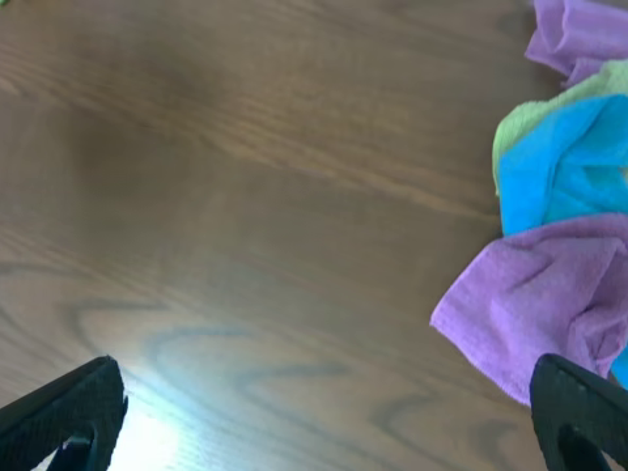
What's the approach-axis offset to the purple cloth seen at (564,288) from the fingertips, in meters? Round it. 0.24 m
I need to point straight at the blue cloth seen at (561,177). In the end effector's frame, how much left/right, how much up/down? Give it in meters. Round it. right: 0.23 m, down: 0.05 m
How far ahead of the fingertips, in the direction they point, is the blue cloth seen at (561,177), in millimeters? 314 mm
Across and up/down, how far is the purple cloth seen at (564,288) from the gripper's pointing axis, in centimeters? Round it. right: 21 cm, down: 12 cm
